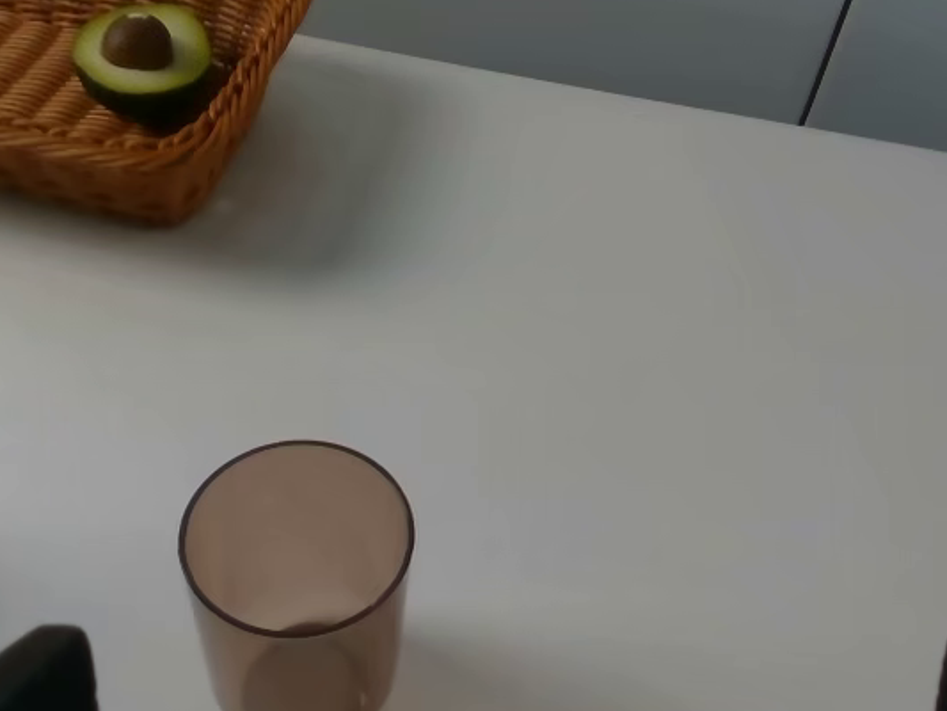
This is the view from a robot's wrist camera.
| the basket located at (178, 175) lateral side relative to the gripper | left |
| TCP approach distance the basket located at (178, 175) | 389 millimeters |
